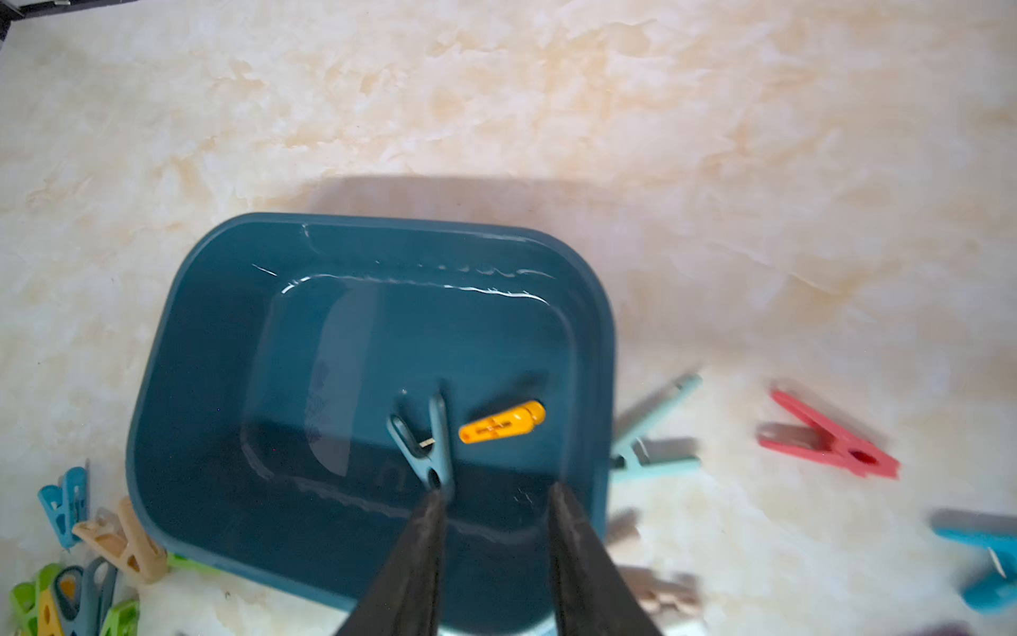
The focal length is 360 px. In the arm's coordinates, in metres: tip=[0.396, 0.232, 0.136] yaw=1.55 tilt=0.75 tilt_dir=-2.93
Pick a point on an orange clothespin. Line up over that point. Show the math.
Orange clothespin: at (501, 422)
Going straight down, the gripper lands at: (541, 459)
Offset right in the image ≈ -0.020 m
Offset up in the image ≈ 0.019 m
Image right, in the arm's axes = (cos(yaw), sin(yaw)) = (cos(1.55), sin(1.55)) = (0.021, 1.000)
Image up, in the arm's axes = (-sin(yaw), cos(yaw)) = (-1.000, 0.021)
Move = offset right · image right + offset up · image up = -0.020 · (0.021, 1.000) + 0.019 · (-1.000, 0.021) = (-0.019, -0.020) m
Goal = tip + move = (0.396, 0.232) + (-0.019, -0.020) = (0.377, 0.212) m
Distance to move = √((-0.019)² + (-0.020)²) = 0.028 m
Lined up to begin with (within 0.02 m)? 0.028 ≥ 0.02, so no
